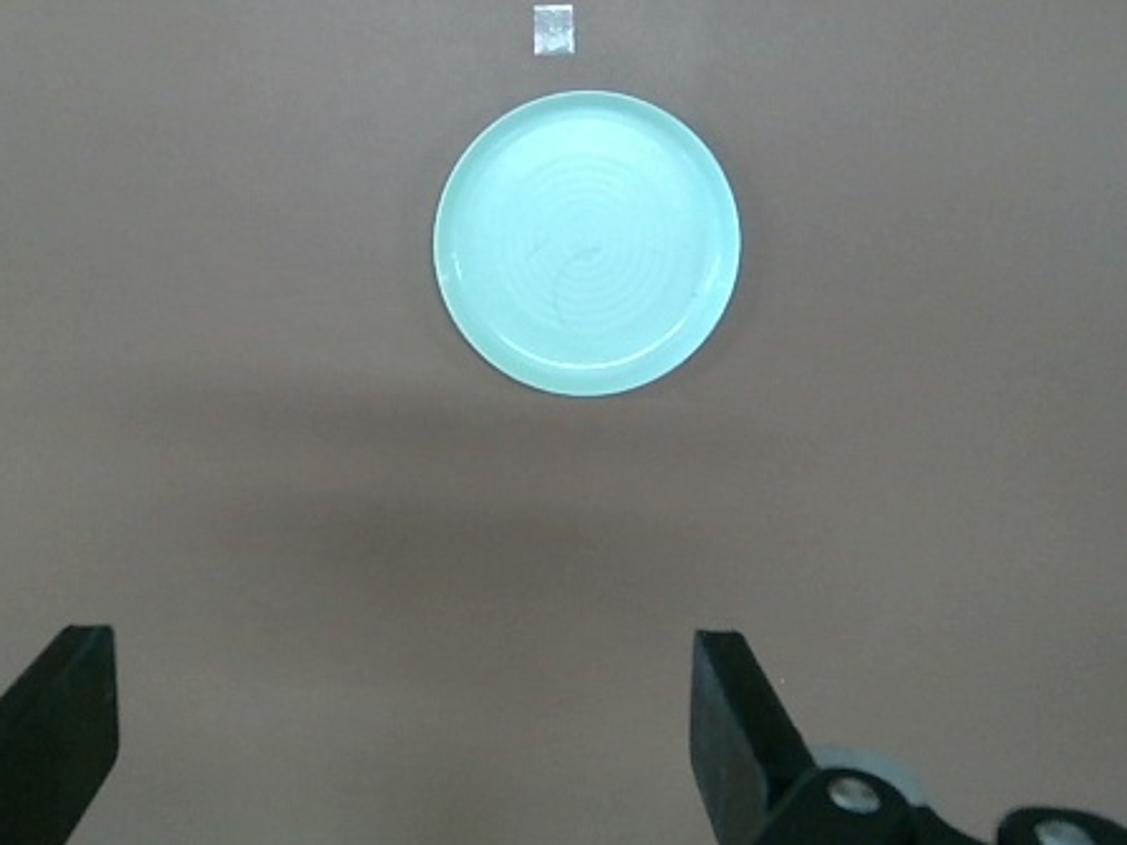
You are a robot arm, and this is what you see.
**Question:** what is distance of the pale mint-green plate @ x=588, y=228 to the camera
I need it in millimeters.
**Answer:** Depth: 604 millimeters.

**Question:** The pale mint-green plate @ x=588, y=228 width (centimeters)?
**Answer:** Just about 18.6 centimeters.

